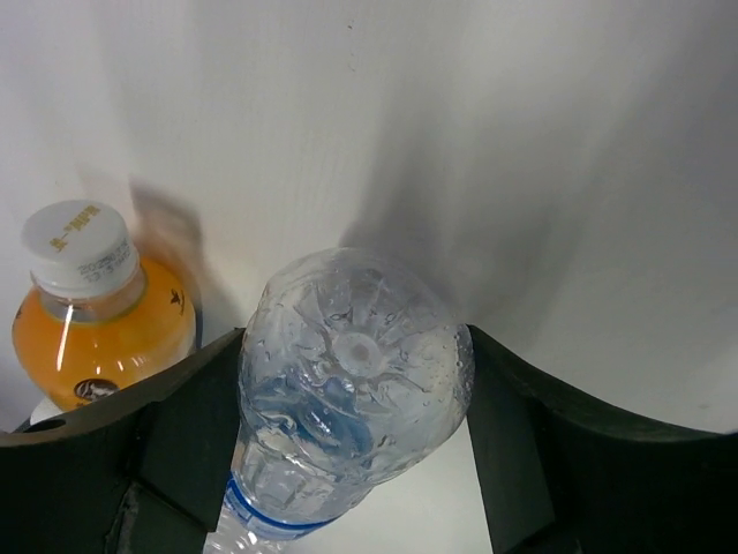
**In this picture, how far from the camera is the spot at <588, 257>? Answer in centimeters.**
Approximately 11.9 centimeters.

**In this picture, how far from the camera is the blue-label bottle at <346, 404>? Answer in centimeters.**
Approximately 11.2 centimeters.

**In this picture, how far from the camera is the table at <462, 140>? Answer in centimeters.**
Approximately 11.1 centimeters.

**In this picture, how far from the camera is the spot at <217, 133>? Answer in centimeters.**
Approximately 14.0 centimeters.

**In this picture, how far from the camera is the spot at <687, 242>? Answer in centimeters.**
Approximately 10.6 centimeters.

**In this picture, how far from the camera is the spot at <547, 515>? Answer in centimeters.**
Approximately 7.9 centimeters.

